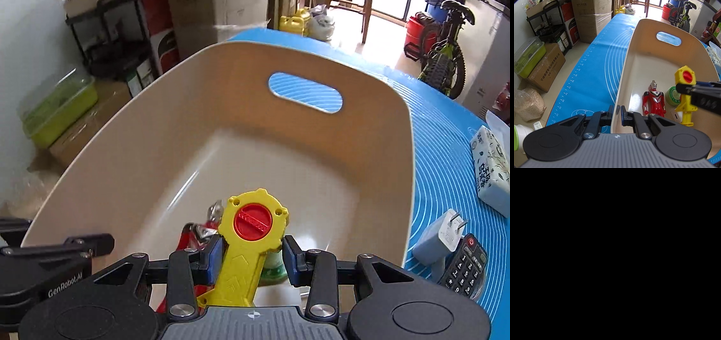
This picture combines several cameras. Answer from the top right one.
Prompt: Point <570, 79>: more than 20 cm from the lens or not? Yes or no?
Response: yes

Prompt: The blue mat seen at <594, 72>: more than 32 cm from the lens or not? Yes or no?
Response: no

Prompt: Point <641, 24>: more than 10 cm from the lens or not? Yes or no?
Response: yes

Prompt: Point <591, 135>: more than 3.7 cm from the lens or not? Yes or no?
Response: yes

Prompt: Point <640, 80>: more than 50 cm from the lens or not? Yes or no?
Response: no

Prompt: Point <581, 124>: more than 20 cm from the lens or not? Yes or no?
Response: no

